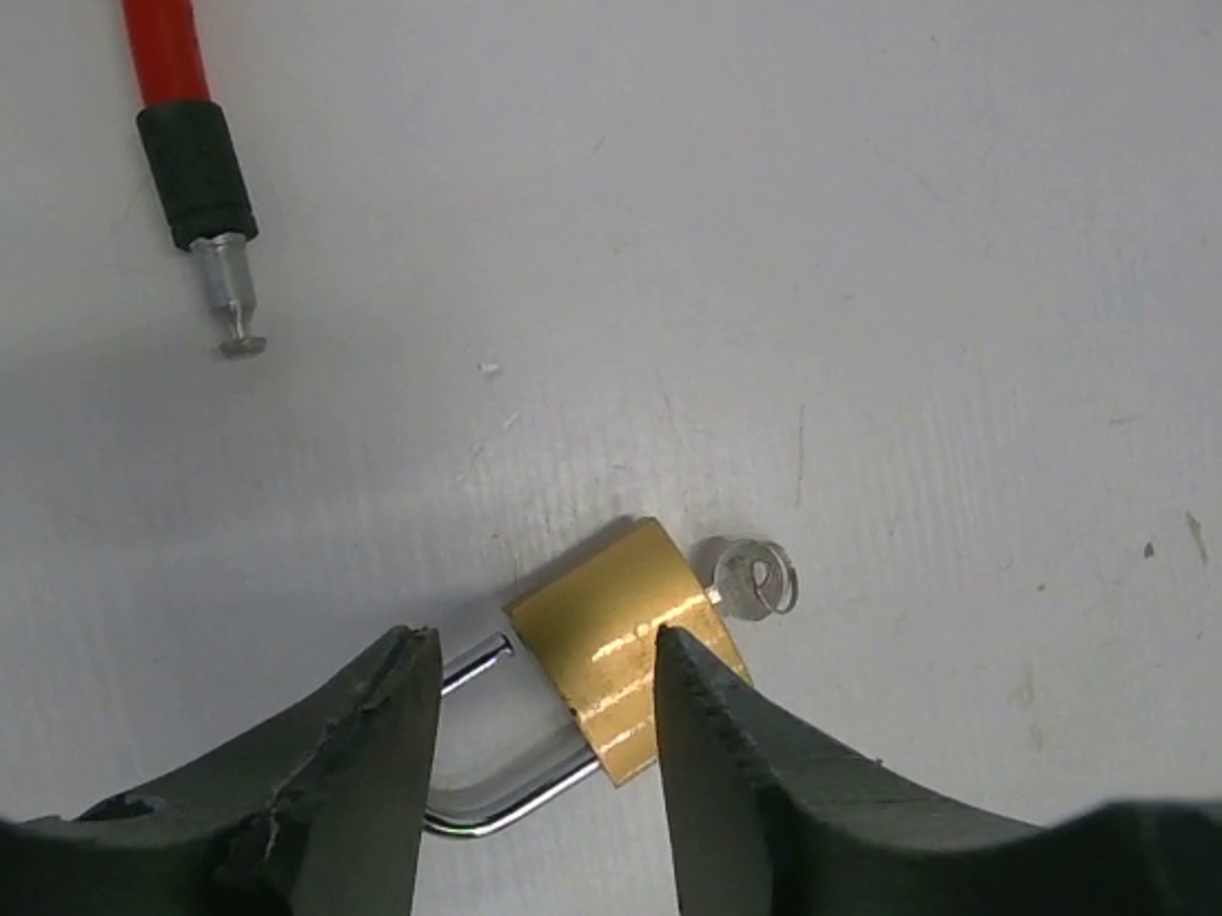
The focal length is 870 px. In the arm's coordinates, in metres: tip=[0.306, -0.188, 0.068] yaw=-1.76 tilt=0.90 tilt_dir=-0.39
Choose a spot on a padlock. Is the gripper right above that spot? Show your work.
Padlock: pixel (593, 622)
Spot straight below the gripper: (494, 622)
Offset right in the image ≈ 0.019 m
Offset up in the image ≈ 0.002 m
Image right, in the arm's axes = (cos(yaw), sin(yaw)) = (cos(-1.76), sin(-1.76)) = (-0.188, -0.982)
Image up, in the arm's axes = (-sin(yaw), cos(yaw)) = (0.982, -0.188)
Move = offset right × image right + offset up × image up = 0.019 × (-0.188, -0.982) + 0.002 × (0.982, -0.188) = (-0.002, -0.019) m
Target = tip + move = (0.306, -0.188) + (-0.002, -0.019) = (0.304, -0.207) m
Distance to move = √((-0.002)² + (-0.019)²) = 0.019 m
Lined up (within 0.02 m)? 0.019 < 0.02, so yes
